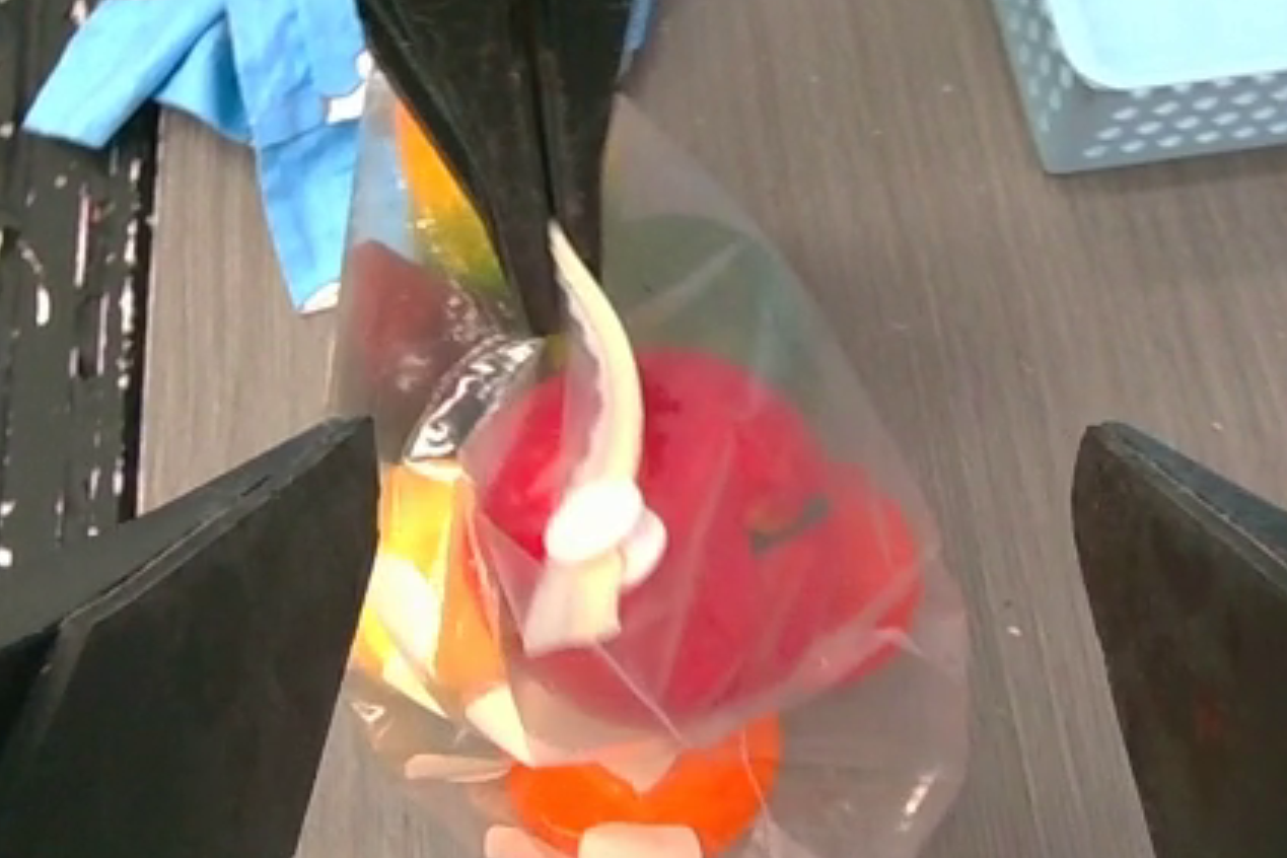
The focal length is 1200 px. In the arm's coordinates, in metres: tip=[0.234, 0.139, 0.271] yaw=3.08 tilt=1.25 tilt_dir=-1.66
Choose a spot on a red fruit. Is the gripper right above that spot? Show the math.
Red fruit: at (792, 552)
Where the gripper would land: (681, 568)
Offset right in the picture ≈ 0.026 m
Offset up in the picture ≈ 0.008 m
Picture right, in the arm's axes = (cos(yaw), sin(yaw)) = (cos(3.08), sin(3.08)) = (-0.998, 0.062)
Picture up, in the arm's axes = (-sin(yaw), cos(yaw)) = (-0.062, -0.998)
Move = offset right × picture right + offset up × picture up = 0.026 × (-0.998, 0.062) + 0.008 × (-0.062, -0.998) = (-0.026, -0.006) m
Target = tip + move = (0.234, 0.139) + (-0.026, -0.006) = (0.208, 0.133) m
Distance to move = √((-0.026)² + (-0.006)²) = 0.027 m
Lined up (within 0.02 m)? 0.027 ≥ 0.02, so no
